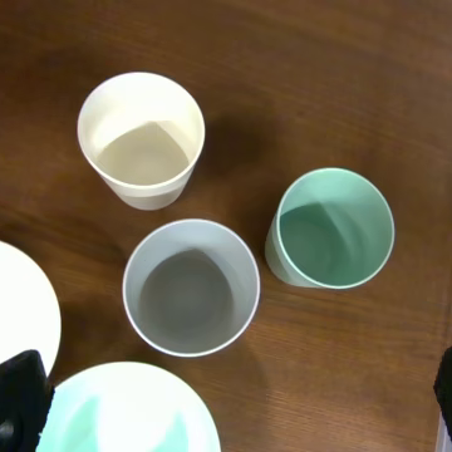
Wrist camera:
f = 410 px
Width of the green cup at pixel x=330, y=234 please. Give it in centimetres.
8.1
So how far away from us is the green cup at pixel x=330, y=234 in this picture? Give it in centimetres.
32.7
